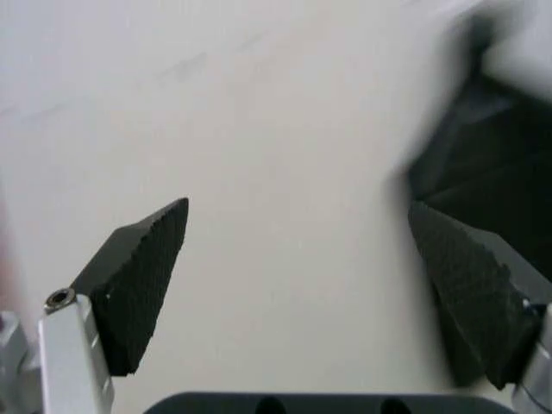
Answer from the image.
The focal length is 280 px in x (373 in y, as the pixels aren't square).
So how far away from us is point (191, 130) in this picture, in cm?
About 43 centimetres from the camera.
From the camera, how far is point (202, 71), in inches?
Estimated at 17 inches.
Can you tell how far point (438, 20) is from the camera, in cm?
Depth: 44 centimetres.
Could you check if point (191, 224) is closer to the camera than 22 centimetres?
no
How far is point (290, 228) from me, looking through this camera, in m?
Maybe 0.44 metres.
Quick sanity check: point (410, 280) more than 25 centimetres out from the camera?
yes
